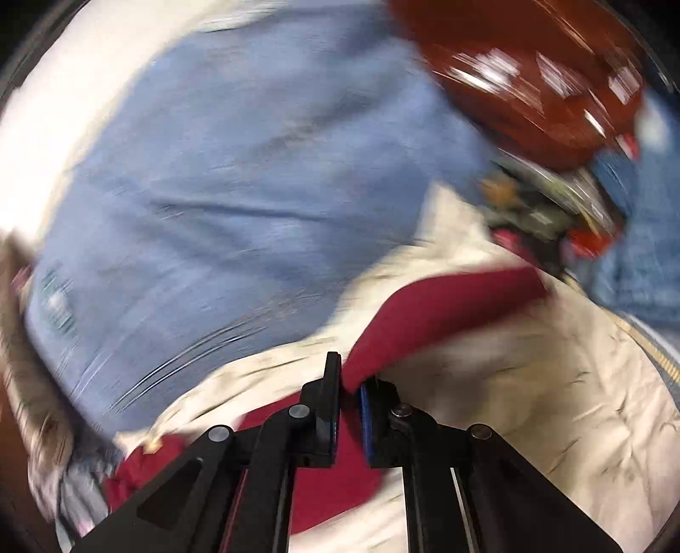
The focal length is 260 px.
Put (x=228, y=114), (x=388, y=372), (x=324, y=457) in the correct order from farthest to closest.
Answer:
(x=228, y=114) → (x=388, y=372) → (x=324, y=457)

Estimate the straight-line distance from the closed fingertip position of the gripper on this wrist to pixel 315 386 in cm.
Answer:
3.8

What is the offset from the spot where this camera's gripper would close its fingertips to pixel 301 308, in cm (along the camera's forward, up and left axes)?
(12.6, 1.9, 4.3)

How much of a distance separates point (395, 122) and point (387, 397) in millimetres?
235

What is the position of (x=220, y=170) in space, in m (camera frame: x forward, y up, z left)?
(0.203, 0.109, 0.113)

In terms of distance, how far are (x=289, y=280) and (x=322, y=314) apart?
0.151ft

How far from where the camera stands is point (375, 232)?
0.24 meters

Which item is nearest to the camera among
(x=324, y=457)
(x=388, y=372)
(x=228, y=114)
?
(x=324, y=457)

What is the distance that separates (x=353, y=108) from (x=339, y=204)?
9.8cm

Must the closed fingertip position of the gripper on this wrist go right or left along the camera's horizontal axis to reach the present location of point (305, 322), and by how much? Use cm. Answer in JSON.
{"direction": "left", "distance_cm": 4.0}

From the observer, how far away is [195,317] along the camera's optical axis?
24.2 cm

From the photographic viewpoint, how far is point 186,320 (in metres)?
0.24

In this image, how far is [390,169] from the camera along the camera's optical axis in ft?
0.72

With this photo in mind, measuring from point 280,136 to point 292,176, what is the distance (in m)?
0.04

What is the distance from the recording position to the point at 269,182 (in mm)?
212

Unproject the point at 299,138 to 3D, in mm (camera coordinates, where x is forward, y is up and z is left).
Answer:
(207, 138, 40)

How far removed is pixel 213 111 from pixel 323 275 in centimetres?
19.8

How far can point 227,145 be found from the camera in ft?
0.66

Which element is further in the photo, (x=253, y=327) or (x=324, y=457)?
(x=253, y=327)

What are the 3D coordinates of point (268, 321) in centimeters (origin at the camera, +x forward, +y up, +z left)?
(25.5, -3.2, 7.6)

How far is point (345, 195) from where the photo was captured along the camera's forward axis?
222 millimetres

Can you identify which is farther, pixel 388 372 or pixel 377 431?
pixel 388 372

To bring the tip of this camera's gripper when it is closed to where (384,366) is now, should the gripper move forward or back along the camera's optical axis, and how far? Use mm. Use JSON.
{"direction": "back", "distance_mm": 23}

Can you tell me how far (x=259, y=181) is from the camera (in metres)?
0.21

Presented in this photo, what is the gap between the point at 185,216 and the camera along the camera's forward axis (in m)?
0.21

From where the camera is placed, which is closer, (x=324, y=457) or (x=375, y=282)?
(x=324, y=457)
